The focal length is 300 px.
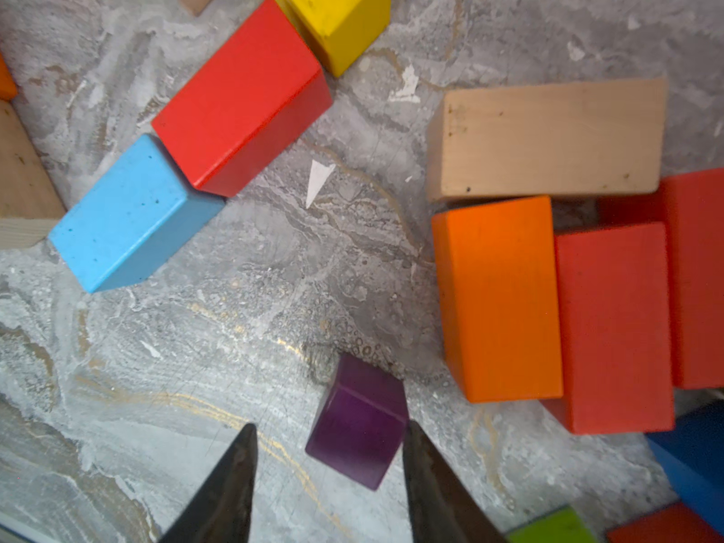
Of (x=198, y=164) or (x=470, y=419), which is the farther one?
(x=470, y=419)

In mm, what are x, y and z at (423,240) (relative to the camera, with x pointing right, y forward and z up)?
(25, 128, 12)

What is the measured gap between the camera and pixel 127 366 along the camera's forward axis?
142mm

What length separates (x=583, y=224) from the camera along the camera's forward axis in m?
0.12

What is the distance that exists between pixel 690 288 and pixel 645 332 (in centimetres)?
1.7

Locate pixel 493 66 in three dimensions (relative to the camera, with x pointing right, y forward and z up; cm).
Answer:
(5.0, 12.1, 7.3)

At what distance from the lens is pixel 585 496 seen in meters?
0.14

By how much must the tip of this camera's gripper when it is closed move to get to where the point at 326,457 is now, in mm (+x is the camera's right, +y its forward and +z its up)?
(-4, 12, -12)

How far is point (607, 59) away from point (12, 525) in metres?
0.36

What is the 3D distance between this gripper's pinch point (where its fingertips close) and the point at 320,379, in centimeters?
4.4

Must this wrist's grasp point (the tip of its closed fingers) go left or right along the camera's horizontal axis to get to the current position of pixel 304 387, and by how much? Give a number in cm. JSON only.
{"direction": "left", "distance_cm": 1.8}

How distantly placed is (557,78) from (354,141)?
0.256ft

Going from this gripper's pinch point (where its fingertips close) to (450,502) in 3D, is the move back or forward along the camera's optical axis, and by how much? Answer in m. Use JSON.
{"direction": "back", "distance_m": 0.029}

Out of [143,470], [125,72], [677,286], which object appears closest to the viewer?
[677,286]

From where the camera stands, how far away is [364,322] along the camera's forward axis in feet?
0.44

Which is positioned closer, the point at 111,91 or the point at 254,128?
the point at 254,128

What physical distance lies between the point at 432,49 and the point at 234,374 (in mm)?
155

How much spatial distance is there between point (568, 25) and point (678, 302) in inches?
3.78

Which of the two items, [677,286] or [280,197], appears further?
[280,197]

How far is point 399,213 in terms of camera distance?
5.03 inches

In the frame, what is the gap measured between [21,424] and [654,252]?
289 mm

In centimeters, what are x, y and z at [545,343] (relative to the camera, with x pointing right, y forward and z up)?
(5.7, 10.1, -2.1)

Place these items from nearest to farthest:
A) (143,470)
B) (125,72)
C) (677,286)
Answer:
(677,286), (125,72), (143,470)

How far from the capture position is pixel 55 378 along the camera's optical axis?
145 mm

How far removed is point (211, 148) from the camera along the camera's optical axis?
0.10 m

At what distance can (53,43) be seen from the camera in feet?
0.42

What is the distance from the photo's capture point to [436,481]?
72mm
